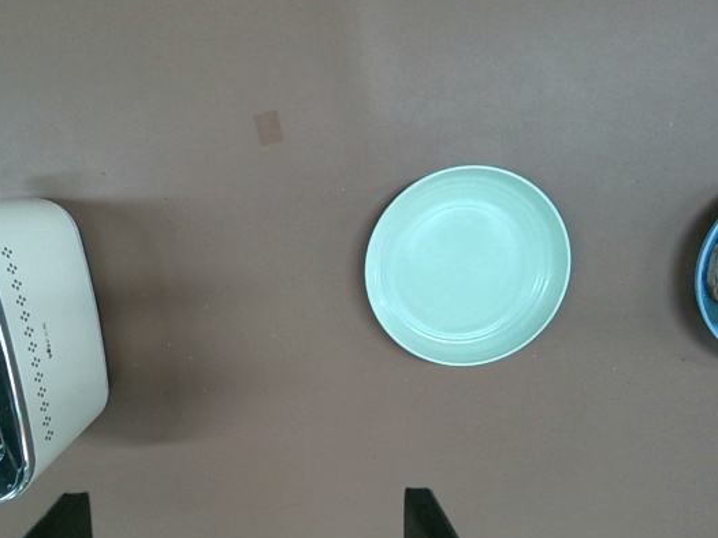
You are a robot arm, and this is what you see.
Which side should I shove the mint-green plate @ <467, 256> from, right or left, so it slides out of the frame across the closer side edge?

left

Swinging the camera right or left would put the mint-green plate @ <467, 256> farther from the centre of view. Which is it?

left

